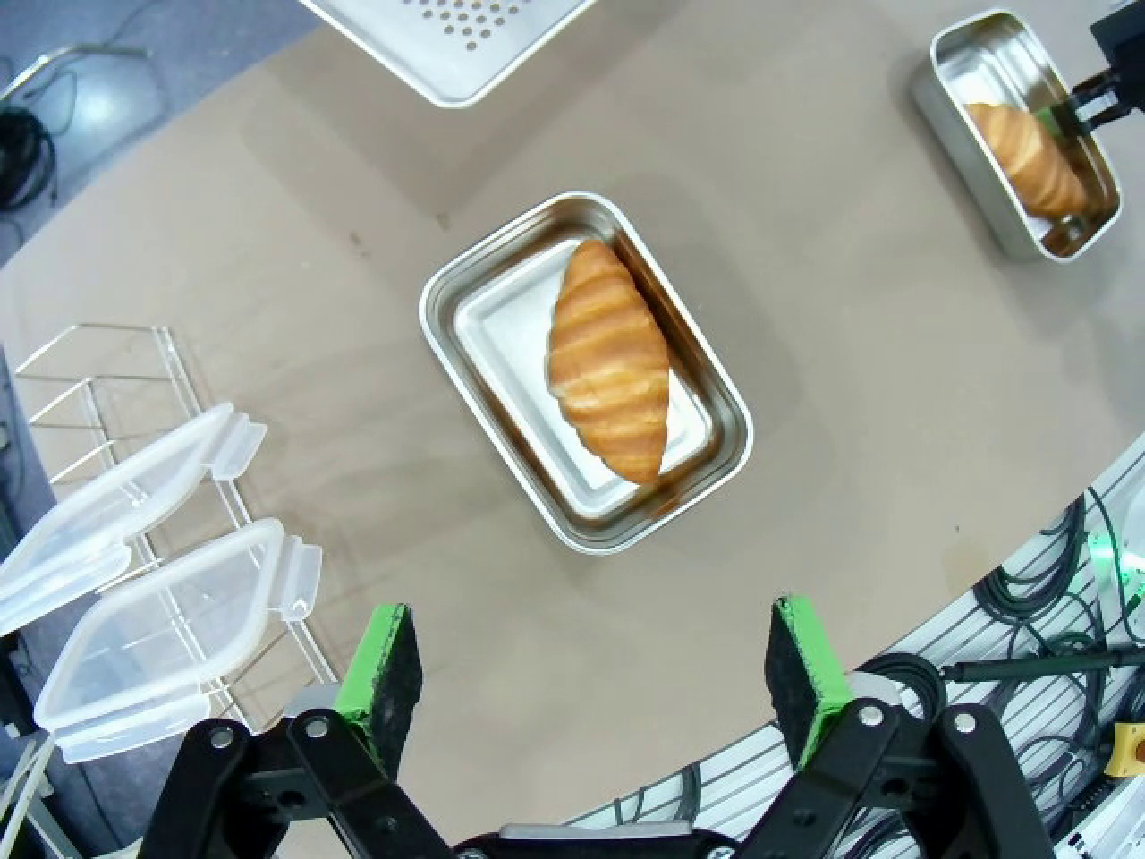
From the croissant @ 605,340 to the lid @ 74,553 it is 299 mm.
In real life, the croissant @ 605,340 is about 129 mm long.
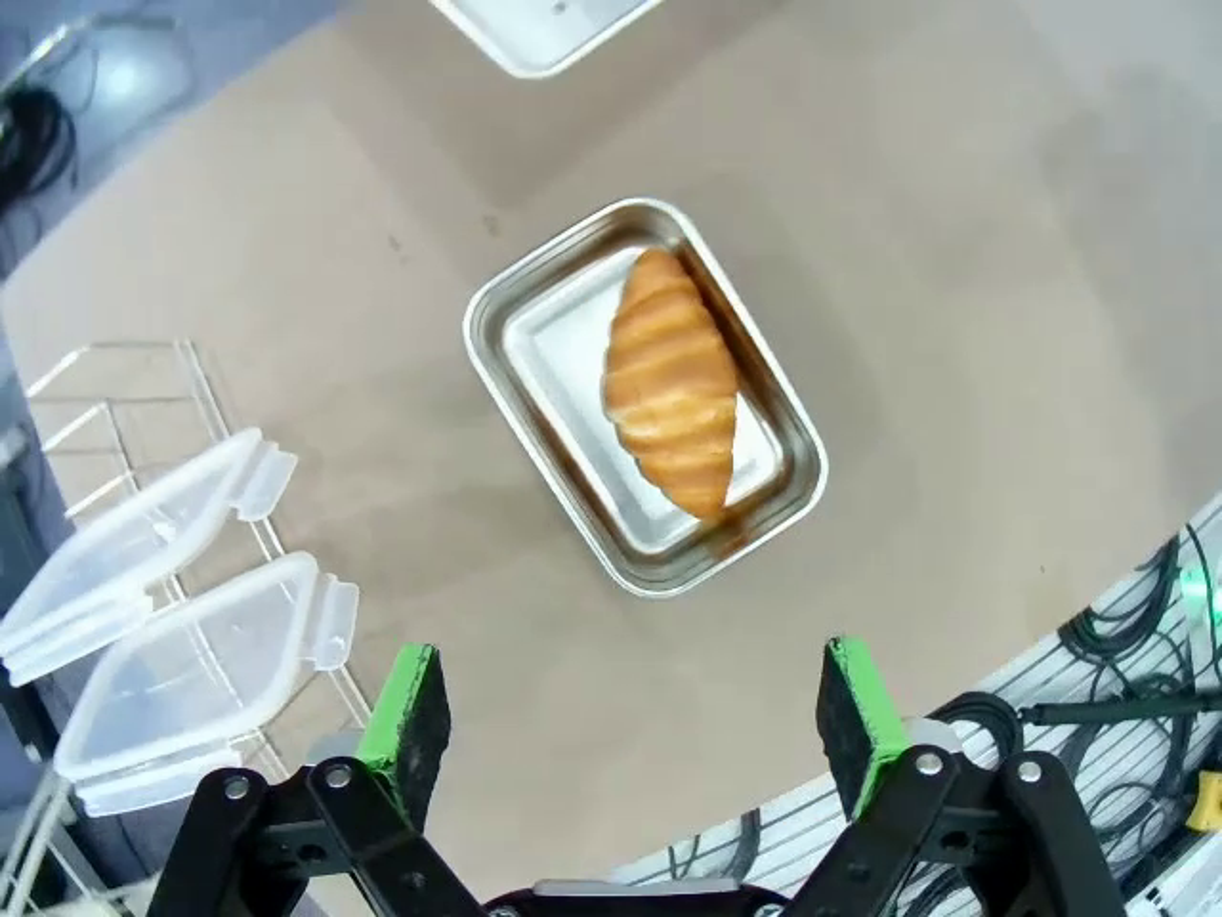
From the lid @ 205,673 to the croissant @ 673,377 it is 366 mm.
